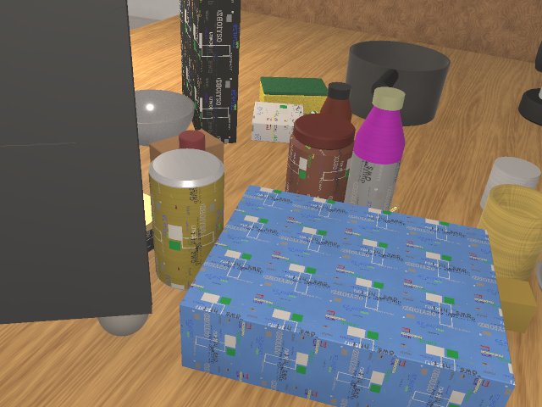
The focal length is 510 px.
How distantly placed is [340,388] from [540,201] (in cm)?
31.0

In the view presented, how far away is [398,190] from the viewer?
672 millimetres

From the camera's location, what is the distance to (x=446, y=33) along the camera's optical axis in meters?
1.27

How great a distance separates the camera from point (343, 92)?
643 mm

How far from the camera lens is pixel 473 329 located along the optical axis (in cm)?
37.3

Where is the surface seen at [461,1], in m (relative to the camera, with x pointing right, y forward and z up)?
(0.459, 1.223, 0.486)

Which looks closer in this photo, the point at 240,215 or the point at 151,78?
the point at 240,215

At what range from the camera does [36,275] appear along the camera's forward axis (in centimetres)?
25.5

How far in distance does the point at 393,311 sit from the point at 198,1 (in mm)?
458

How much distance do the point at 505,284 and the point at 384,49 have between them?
1.943ft

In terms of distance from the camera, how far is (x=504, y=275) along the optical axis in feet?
1.73

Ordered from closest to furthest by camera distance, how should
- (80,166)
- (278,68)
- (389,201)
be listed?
(80,166) → (389,201) → (278,68)

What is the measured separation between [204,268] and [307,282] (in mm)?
84

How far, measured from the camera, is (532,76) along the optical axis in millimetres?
1129

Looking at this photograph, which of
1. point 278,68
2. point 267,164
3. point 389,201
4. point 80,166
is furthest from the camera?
point 278,68

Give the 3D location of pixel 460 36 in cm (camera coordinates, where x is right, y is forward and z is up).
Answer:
(46.9, 126.0, 41.5)

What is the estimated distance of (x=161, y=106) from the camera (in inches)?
30.80

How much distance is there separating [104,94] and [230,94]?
514 mm

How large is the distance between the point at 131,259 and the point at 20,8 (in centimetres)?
12.5

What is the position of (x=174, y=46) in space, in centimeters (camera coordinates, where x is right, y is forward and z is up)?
(-21.6, 114.1, 35.3)

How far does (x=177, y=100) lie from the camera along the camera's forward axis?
77.3cm

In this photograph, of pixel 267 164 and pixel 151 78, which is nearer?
pixel 267 164
